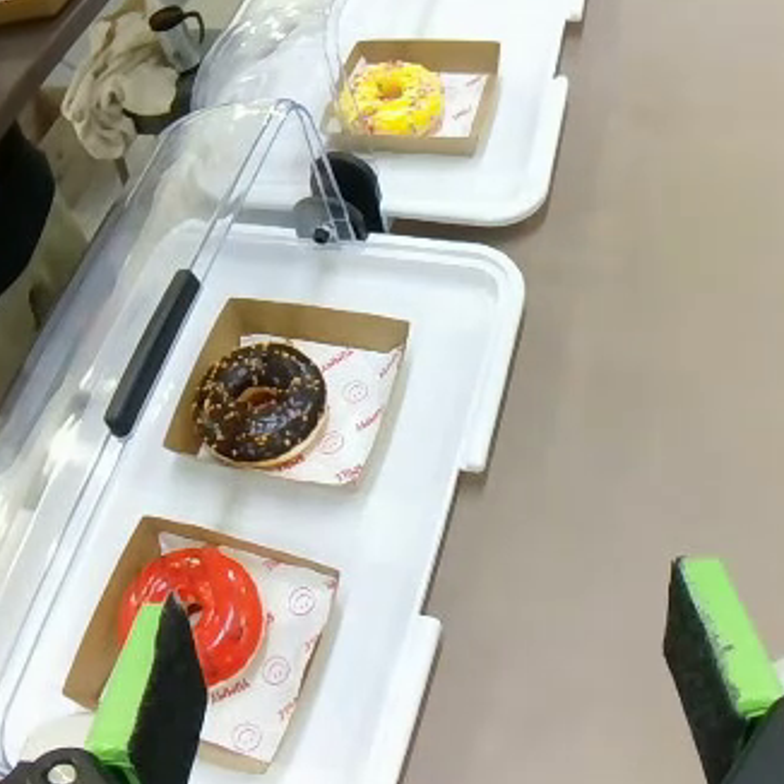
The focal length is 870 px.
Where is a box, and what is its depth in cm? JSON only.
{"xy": [30, 6], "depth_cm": 58.7}
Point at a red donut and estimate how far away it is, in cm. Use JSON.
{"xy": [217, 590], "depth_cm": 50.5}
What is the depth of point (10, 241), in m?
0.86
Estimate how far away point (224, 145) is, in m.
0.51
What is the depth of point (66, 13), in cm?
59.3
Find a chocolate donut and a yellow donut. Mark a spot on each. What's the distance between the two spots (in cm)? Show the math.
Chocolate donut: pixel (260, 402), depth ≈ 58.7 cm
Yellow donut: pixel (393, 97), depth ≈ 74.6 cm
Difference across the image ≈ 27.5 cm
Depth difference = 74.6 − 58.7 = 15.9 cm
Distance = √(difference across the image² + depth difference²) = √(27.5² + 15.9²) = 31.8 cm
